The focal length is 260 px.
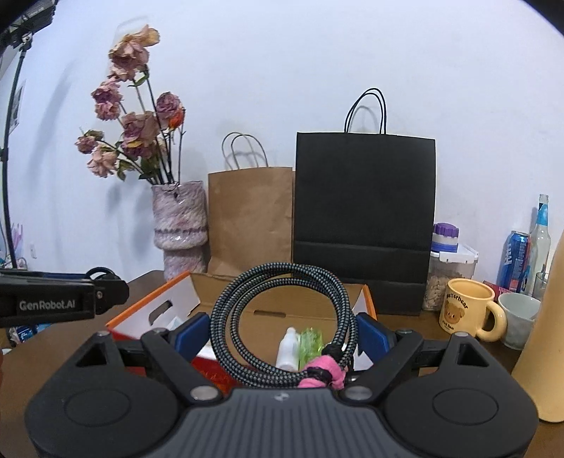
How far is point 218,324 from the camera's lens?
0.443 feet

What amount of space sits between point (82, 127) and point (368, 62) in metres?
1.00

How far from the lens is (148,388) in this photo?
5.2 centimetres

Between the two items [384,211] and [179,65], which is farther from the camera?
[179,65]

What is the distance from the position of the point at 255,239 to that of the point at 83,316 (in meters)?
0.45

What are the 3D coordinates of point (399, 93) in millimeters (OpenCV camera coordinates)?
(254, -351, 452)

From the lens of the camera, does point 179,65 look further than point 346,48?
Yes

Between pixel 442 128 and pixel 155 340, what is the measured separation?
0.62m

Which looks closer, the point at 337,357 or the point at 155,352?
the point at 155,352

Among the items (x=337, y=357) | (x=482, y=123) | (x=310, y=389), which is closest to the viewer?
(x=310, y=389)

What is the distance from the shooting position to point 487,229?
0.47 meters

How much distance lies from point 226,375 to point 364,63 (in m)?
0.63

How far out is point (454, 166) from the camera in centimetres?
46.5

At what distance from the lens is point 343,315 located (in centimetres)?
13.4

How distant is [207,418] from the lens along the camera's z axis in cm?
4.6

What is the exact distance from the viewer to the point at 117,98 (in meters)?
0.39

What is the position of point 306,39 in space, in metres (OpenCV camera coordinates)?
(0.054, -0.505, 0.463)

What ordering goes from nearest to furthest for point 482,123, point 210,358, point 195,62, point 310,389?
point 310,389
point 210,358
point 482,123
point 195,62

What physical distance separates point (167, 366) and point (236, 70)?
67.2 centimetres

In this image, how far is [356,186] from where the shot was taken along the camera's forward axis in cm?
43.1

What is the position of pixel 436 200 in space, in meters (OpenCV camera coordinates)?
(0.337, -0.118, 0.497)

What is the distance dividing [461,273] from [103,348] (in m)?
0.53

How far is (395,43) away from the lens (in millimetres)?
413
